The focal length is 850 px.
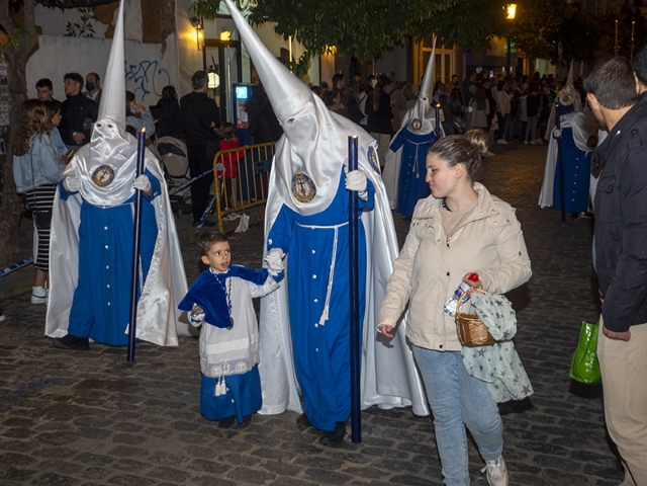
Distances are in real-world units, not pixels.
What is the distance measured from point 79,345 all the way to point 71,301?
0.45 meters

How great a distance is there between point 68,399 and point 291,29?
12.2 metres

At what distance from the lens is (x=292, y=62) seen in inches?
664

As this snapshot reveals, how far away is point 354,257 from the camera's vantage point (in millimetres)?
4902

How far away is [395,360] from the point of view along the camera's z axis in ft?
18.1

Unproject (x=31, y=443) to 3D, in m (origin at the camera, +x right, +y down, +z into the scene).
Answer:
(-1.79, 1.23, 5.22)

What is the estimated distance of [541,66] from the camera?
52.8 m

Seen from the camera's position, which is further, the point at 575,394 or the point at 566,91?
the point at 566,91

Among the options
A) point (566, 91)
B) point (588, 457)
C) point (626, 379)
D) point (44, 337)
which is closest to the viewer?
point (626, 379)

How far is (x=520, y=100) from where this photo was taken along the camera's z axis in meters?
27.2

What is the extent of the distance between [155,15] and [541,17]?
19647mm

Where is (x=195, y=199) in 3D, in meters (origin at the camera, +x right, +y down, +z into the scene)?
(-1.84, -0.62, 12.24)

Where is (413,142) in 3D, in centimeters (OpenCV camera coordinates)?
(131, -146, 1236)

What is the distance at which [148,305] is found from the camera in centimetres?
712

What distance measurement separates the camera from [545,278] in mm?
9156

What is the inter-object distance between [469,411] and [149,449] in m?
2.04

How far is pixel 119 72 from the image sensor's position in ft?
21.9

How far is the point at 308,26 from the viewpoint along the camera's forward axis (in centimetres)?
1684

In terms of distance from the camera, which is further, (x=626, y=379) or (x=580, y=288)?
(x=580, y=288)

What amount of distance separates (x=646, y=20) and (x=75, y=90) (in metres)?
55.5

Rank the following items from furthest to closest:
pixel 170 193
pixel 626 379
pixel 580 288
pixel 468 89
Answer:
1. pixel 468 89
2. pixel 170 193
3. pixel 580 288
4. pixel 626 379

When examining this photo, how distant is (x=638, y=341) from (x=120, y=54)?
14.9ft
